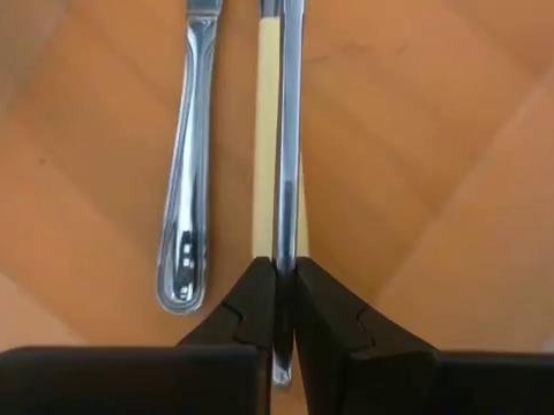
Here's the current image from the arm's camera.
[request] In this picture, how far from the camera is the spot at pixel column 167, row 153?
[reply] 0.139 metres
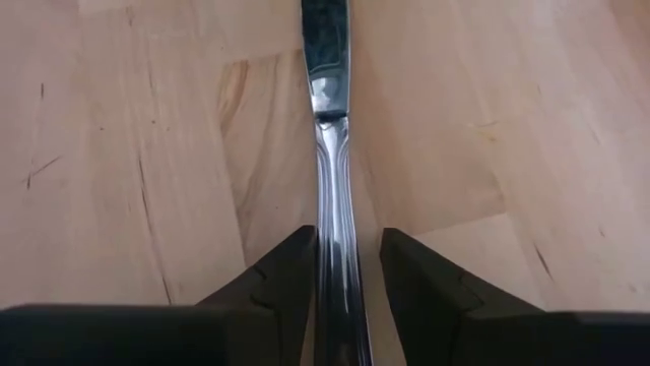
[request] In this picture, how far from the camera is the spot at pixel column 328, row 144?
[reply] 0.102 metres
